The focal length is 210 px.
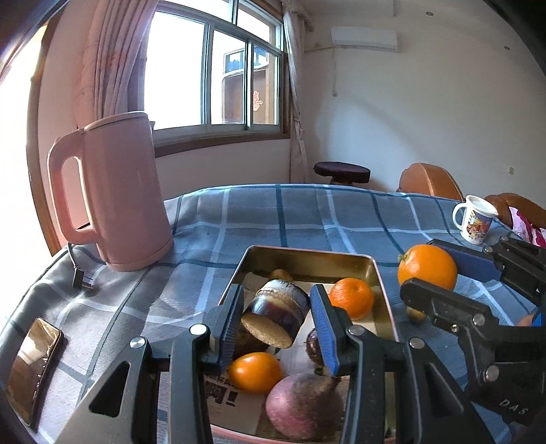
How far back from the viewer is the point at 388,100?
177.8 cm

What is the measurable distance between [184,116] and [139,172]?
118.0 cm

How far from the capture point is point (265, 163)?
1.975 metres

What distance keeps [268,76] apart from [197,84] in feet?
3.642

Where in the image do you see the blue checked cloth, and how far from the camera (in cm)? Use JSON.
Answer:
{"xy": [307, 212], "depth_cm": 39.1}

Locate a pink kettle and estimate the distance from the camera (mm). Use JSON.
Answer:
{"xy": [113, 191], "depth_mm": 217}

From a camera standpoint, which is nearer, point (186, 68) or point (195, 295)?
point (195, 295)

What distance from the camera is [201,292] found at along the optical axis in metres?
0.235

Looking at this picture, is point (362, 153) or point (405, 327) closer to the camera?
point (405, 327)

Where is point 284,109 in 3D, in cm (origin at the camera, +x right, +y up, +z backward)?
(10.2, 142.4, -206.8)

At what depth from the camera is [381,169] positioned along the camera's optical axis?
220.5 centimetres

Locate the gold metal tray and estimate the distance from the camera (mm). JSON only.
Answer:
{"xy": [307, 254], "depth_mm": 240}

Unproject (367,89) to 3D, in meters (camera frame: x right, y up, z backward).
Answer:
(1.078, 1.701, -1.829)

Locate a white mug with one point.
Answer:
(474,218)

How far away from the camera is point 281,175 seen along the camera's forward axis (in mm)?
2309

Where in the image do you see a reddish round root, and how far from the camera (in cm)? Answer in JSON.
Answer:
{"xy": [303, 406], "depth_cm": 8.9}

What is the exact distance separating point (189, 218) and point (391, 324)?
0.366 meters

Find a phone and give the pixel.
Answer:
[32, 368]

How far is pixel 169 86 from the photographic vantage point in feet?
2.990

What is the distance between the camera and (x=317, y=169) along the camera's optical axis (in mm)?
2050

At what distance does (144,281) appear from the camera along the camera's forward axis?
0.791ft

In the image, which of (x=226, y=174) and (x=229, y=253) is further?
(x=226, y=174)

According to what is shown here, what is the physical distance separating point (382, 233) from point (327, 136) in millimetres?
2371
